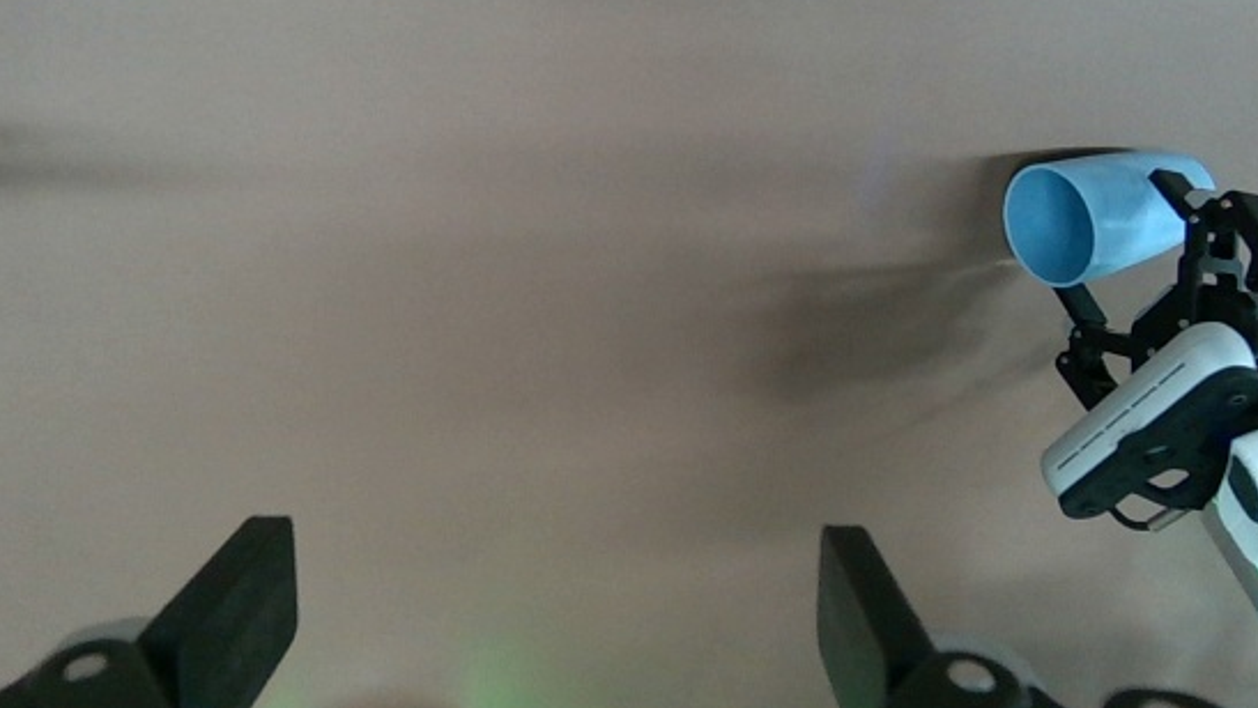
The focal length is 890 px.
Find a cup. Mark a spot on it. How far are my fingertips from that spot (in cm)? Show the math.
Where the fingertips would meet: at (558, 574), depth ≈ 16.4 cm
Cup: at (1088, 219), depth ≈ 53.8 cm
Forward = object depth - fingertip depth = 53.8 - 16.4 = 37.4 cm
Right of the fingertips ≈ 29.8 cm
Down from the fingertips ≈ -7.3 cm
Straight-line distance = sqrt(forward^2 + right^2 + down^2) = sqrt(37.4^2 + 29.8^2 + (-7.3)^2) = 48.4 cm
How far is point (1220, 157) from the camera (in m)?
0.608
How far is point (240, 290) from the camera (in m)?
0.499
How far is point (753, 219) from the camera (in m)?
0.550
